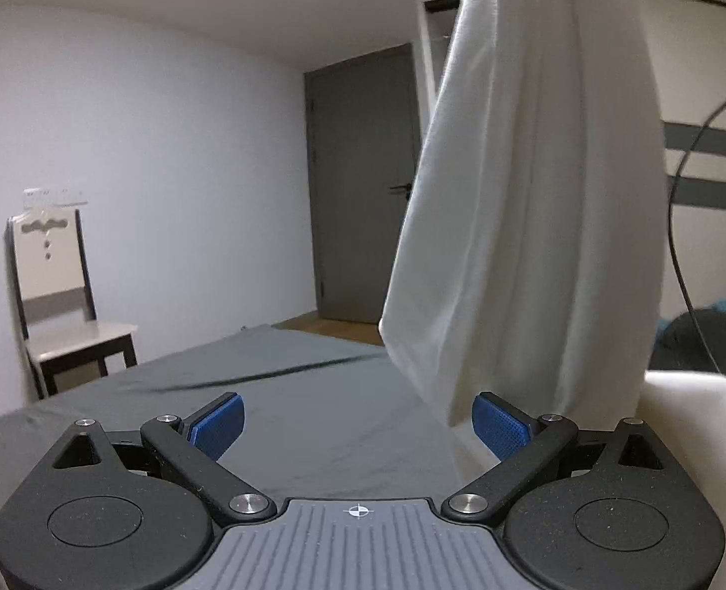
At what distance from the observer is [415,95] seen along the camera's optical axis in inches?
81.51

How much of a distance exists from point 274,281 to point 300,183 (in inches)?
27.85

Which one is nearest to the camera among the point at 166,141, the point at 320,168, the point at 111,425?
the point at 111,425

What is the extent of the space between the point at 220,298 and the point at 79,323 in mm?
812

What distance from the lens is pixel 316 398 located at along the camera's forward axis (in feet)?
1.510

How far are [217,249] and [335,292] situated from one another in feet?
2.971

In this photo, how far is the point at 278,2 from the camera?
156.3 cm

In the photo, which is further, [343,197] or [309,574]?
[343,197]

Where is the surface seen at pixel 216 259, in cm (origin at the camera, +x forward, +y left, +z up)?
(192.8, 79.1, 19.8)

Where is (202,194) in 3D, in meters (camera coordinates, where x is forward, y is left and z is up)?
(1.842, 0.856, 0.547)

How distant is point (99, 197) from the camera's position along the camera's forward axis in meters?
1.363

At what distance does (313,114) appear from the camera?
2.439 metres

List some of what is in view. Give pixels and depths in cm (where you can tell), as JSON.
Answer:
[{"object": "grey door", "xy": [363, 185], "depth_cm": 234.3}, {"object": "white garment", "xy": [524, 220]}, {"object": "grey bed sheet", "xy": [308, 409], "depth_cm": 42.8}, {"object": "chair", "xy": [57, 300], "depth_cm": 118.2}]

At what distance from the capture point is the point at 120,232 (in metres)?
1.466

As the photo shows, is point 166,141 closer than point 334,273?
Yes

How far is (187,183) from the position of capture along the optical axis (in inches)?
69.25

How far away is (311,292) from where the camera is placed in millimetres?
2561

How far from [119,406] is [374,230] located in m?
2.054
